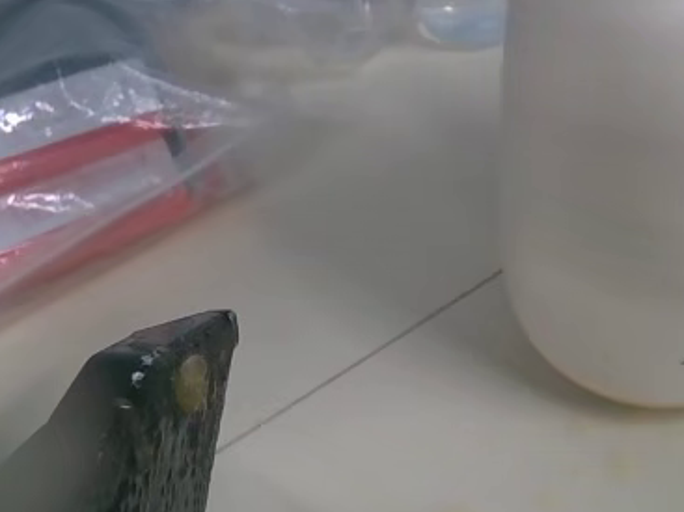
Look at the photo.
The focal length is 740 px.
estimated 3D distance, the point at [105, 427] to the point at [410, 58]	443 mm.
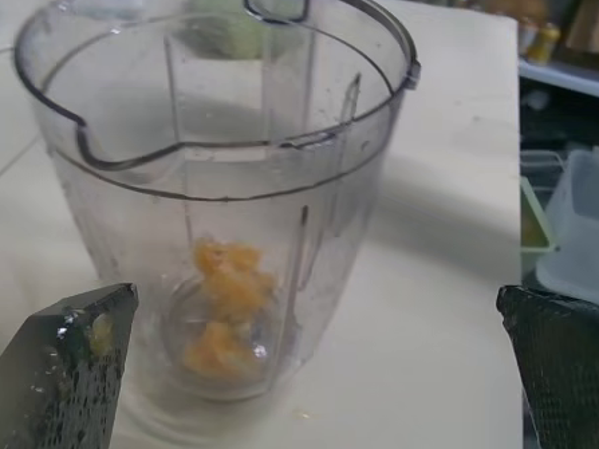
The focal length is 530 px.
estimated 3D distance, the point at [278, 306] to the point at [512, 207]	275 mm.
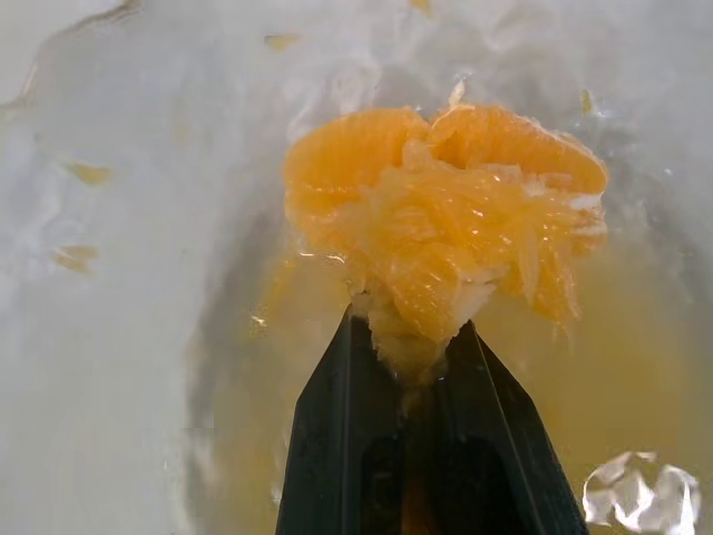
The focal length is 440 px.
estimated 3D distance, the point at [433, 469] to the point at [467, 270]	31 mm.
